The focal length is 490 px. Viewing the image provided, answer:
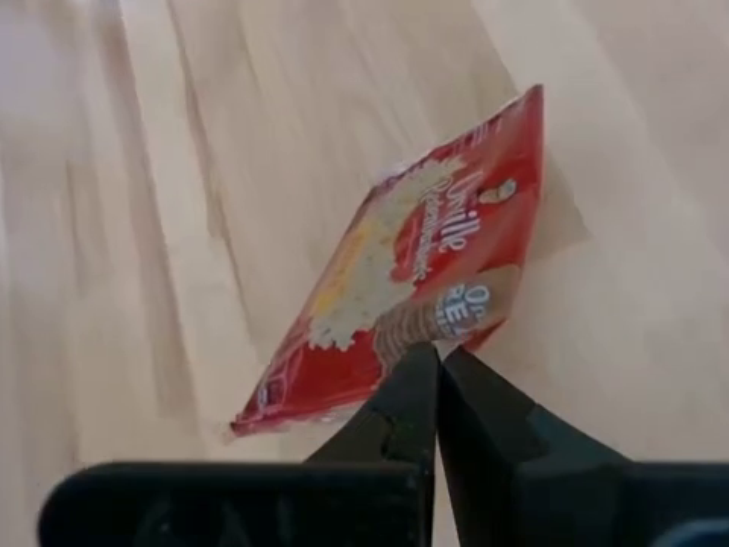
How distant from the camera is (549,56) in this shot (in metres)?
0.257

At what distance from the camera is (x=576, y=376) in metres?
0.218

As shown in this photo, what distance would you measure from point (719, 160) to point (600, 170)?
50 millimetres

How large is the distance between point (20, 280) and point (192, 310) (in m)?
0.160

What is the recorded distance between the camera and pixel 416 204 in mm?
187

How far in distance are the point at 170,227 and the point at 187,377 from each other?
99 mm

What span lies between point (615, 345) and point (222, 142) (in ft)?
0.860

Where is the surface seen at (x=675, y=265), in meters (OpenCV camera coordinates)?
(0.139, -0.004, 0.213)

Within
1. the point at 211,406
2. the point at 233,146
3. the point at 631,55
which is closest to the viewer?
the point at 631,55

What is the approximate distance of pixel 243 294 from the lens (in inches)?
11.56

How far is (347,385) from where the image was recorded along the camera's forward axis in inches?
5.53

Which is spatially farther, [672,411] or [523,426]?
[672,411]

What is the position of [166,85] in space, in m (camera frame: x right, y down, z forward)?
(-0.142, -0.135, 0.357)

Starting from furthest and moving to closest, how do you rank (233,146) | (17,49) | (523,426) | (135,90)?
(17,49)
(135,90)
(233,146)
(523,426)

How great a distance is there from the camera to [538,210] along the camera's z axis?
241 mm

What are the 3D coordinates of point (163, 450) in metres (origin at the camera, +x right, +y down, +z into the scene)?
(-0.118, 0.104, 0.290)

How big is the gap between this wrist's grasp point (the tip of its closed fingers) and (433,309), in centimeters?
2.2

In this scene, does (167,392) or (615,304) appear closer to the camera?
(615,304)

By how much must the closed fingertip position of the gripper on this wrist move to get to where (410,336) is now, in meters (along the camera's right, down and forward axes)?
(-0.002, -0.003, 0.021)

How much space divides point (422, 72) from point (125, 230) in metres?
0.223

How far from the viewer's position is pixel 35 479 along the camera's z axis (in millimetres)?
320

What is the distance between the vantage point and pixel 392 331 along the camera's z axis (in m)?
0.136

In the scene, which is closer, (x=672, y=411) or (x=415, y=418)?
(x=415, y=418)

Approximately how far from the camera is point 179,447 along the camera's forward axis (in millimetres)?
286

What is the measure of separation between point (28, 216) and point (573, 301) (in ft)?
1.274

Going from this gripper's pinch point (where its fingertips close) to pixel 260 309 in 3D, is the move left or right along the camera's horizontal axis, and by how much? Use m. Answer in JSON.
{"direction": "left", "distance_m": 0.074}

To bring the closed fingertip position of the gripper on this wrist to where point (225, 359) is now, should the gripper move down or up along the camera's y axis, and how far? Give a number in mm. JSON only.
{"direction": "down", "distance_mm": 31}
